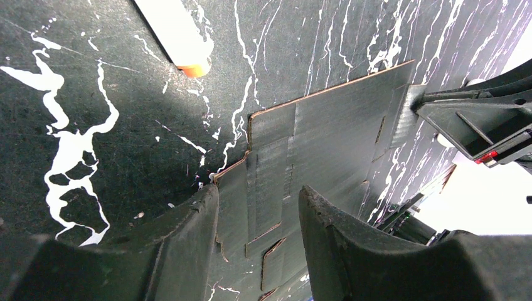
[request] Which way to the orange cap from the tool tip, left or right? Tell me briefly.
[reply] The orange cap lies to the gripper's left.
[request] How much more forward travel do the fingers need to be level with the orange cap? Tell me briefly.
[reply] The approach-axis offset between the TCP and the orange cap is 7 mm.
